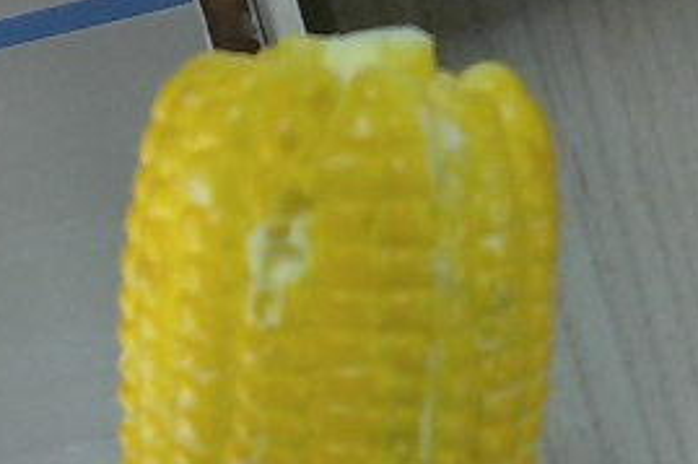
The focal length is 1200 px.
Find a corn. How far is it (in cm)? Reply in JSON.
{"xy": [338, 263], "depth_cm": 11.7}
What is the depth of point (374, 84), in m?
0.121
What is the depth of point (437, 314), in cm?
11.8
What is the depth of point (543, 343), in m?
0.127
